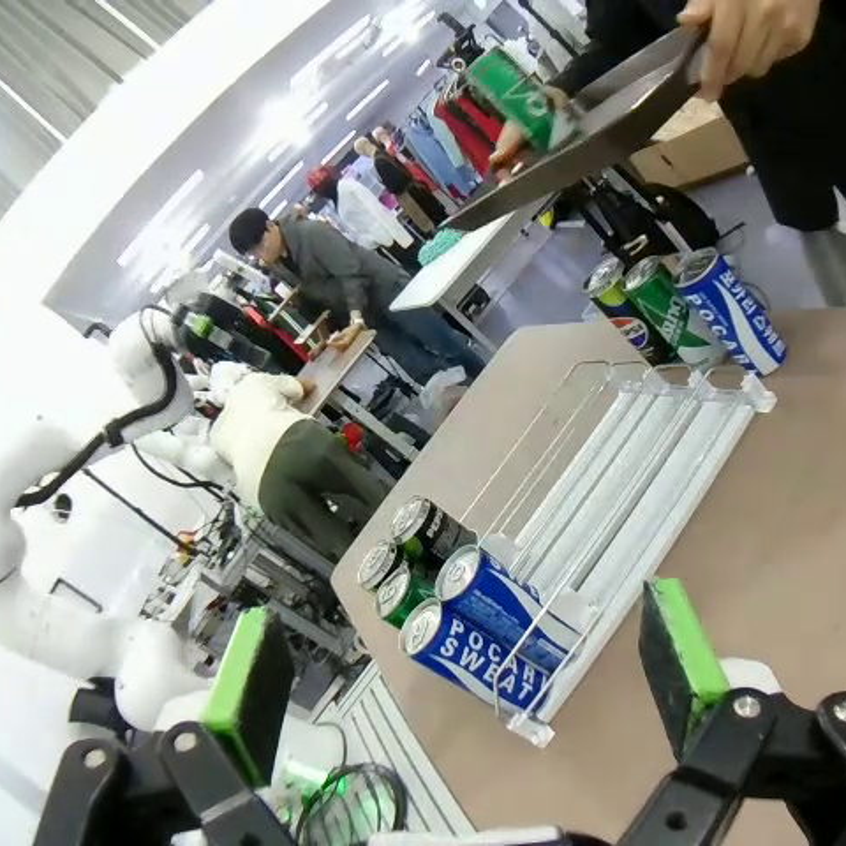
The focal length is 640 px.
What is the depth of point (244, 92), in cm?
394.0
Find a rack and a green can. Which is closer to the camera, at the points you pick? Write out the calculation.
Rack: pixel (601, 483), depth ≈ 67.1 cm
Green can: pixel (406, 589), depth ≈ 54.8 cm
Compare the depths: 54.8 < 67.1
Closer to the camera: green can
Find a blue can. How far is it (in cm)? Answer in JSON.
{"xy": [707, 281], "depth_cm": 53.6}
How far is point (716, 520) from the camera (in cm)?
52.2
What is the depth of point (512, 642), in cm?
50.2
